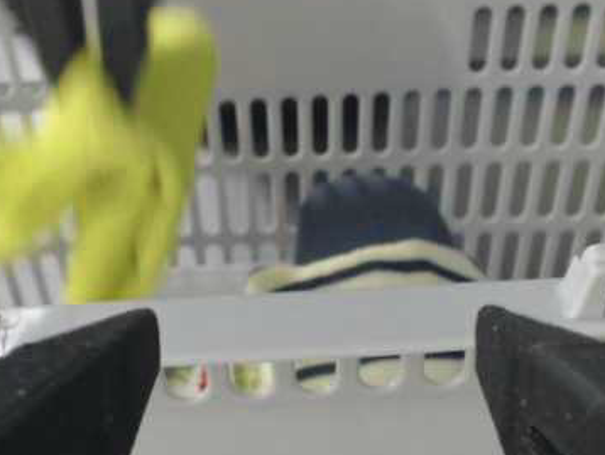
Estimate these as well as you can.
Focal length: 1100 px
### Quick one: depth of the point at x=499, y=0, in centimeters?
49.1 centimeters

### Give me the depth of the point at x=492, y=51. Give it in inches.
19.7 inches

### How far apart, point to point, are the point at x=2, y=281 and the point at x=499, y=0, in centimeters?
27.3 centimeters

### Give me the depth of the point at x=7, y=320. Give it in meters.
0.232 meters

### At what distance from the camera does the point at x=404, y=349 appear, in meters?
0.227 meters

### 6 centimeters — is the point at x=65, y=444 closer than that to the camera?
no

